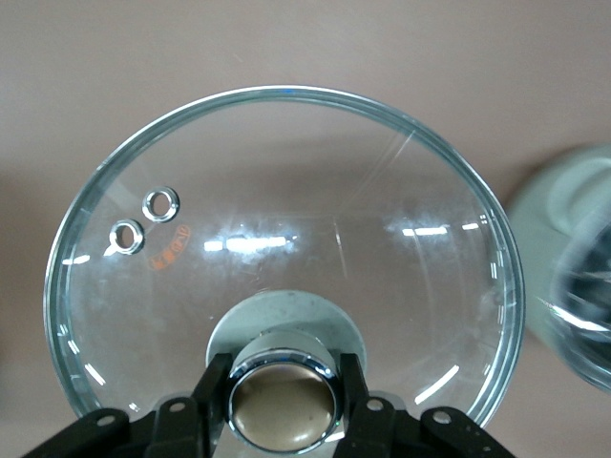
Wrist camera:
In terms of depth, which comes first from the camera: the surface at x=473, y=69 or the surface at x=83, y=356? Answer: The surface at x=83, y=356.
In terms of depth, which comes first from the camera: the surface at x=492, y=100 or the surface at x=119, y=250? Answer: The surface at x=119, y=250.
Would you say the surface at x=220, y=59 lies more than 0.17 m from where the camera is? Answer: Yes.
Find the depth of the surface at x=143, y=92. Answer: About 0.419 m.
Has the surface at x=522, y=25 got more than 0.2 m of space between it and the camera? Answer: Yes.
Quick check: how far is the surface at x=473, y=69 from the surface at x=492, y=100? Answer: About 0.041 m.
